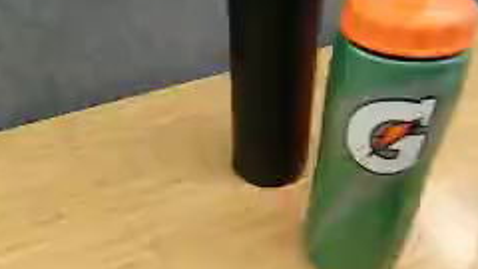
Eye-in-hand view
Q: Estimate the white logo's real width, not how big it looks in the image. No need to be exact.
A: around 4 centimeters
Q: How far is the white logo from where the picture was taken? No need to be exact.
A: around 27 centimeters
